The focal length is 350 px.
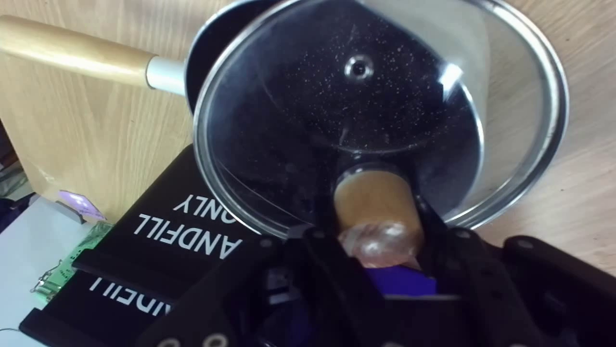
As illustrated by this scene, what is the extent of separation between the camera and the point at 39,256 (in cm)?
79.3

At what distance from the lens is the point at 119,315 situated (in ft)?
0.815

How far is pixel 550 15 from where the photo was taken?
0.601 feet

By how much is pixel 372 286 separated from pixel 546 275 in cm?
6.0

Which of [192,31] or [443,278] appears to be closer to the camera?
[443,278]

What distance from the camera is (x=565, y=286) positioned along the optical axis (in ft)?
0.341

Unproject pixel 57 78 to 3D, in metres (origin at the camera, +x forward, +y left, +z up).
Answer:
(0.408, 0.289, 0.110)

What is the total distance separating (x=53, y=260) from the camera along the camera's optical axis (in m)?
0.795

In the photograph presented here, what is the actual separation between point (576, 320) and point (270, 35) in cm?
14.5

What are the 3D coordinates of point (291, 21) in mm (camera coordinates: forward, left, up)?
(145, 7, 63)

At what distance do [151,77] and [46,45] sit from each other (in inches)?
2.55

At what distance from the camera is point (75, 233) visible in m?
0.827

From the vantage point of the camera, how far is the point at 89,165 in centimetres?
55.8

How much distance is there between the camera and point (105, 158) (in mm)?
517

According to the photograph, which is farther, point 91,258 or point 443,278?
point 91,258

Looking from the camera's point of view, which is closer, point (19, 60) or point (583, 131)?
point (583, 131)

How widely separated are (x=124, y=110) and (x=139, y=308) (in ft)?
0.811

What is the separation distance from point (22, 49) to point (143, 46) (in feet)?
0.375

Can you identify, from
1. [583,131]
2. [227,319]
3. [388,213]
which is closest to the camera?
[227,319]

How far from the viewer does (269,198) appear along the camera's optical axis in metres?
0.203

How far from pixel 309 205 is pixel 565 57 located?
0.533ft

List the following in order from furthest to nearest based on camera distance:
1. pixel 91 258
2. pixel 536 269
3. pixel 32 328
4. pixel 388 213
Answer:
pixel 91 258, pixel 32 328, pixel 388 213, pixel 536 269

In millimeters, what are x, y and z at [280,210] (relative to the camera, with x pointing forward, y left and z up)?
(206, 16, -21)
